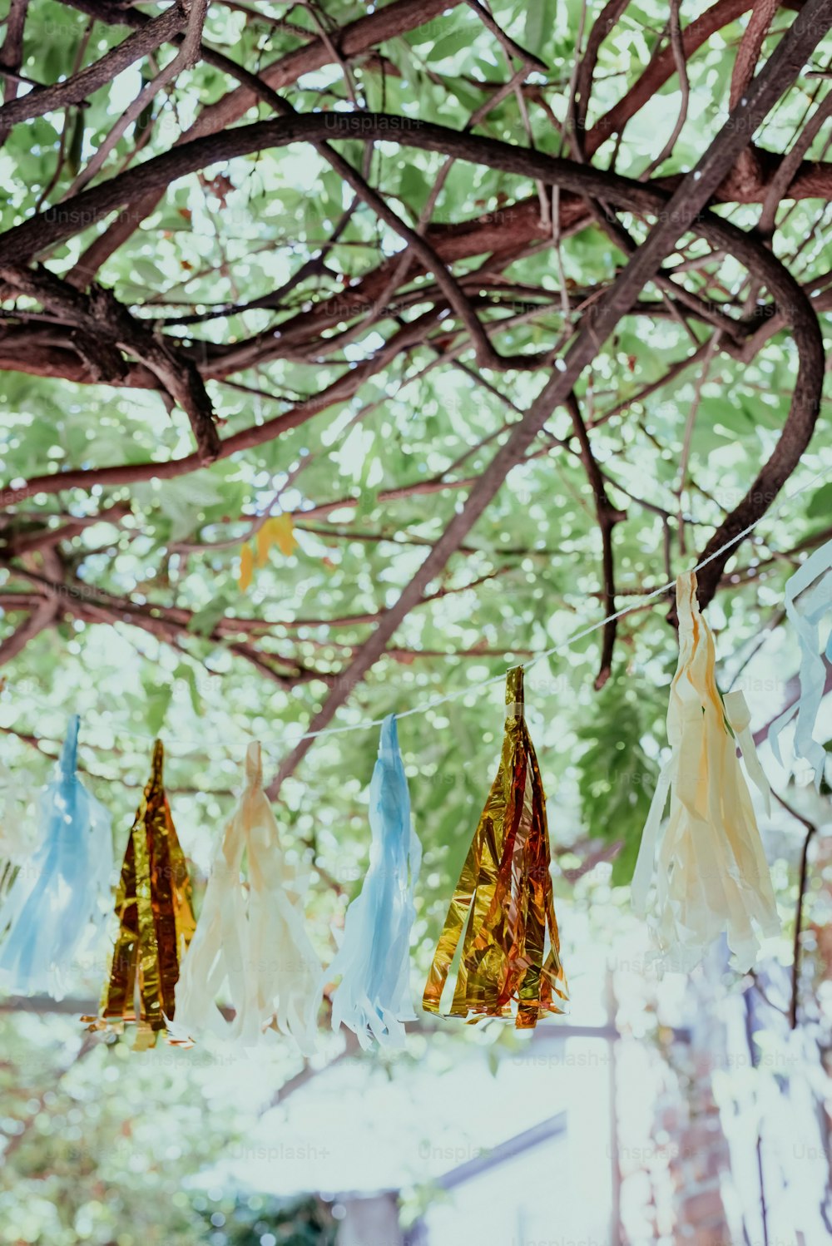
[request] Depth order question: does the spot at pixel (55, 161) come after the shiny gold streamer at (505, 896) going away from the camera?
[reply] yep
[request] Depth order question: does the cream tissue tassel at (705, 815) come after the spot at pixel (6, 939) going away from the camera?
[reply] nope
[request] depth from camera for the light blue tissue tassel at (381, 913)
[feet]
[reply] ~5.6 ft
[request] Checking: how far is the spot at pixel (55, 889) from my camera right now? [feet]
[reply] ~6.3 ft
